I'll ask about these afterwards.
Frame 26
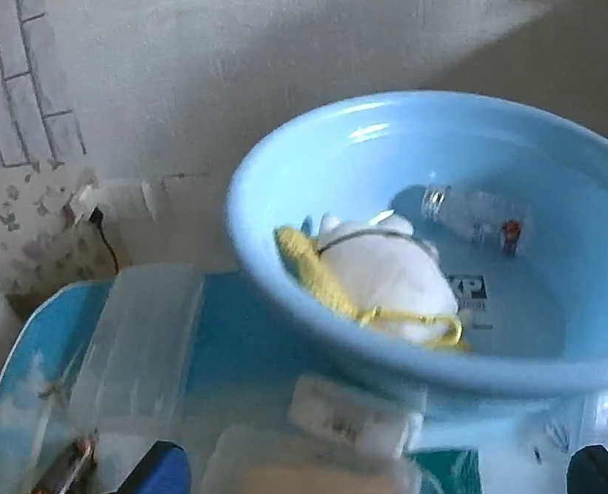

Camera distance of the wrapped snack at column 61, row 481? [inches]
7.3
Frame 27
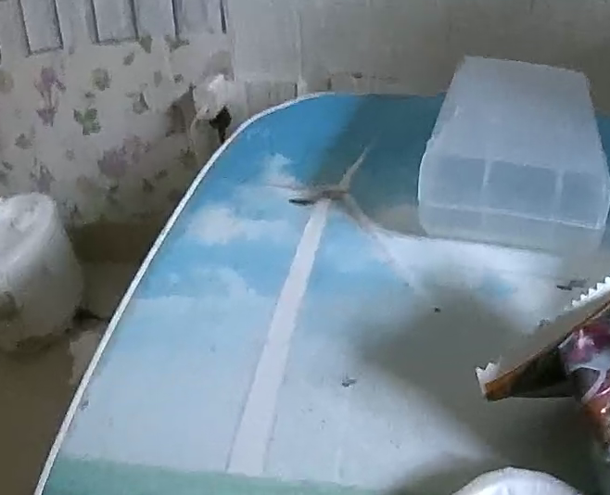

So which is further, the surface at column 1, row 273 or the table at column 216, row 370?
surface at column 1, row 273
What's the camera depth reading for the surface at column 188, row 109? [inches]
33.7
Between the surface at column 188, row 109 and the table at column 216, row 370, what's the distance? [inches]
30.0
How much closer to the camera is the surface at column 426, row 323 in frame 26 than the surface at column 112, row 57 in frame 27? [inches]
24.9
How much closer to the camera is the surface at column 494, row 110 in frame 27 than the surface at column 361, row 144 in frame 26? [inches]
4.2
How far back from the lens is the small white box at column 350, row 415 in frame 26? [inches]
6.4
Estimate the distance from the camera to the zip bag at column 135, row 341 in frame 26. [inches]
9.5
